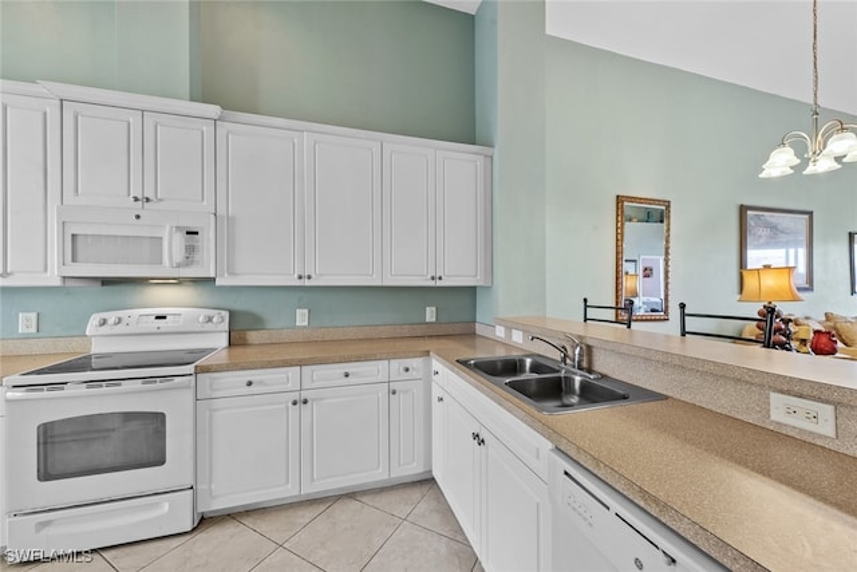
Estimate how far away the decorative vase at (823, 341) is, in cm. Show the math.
Edges: (809, 344), (837, 344)
True span ≈ 15.9 cm
Span in pixels = 837 - 809 = 28 px
Focal length ≈ 380 px
Depth = focal length · true span / span in pixels = 380 · 15.9 / 28 = 215.8 cm
